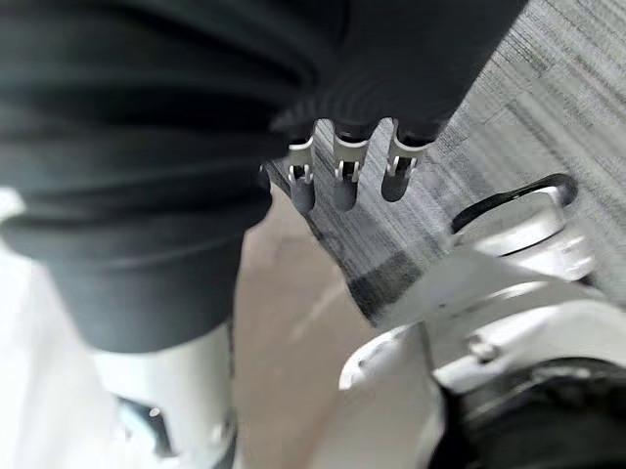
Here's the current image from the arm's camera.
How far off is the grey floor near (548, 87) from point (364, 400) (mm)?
651 millimeters
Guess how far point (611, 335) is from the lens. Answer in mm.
99 millimeters
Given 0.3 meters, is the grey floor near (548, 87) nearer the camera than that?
no
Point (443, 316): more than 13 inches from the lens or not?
no
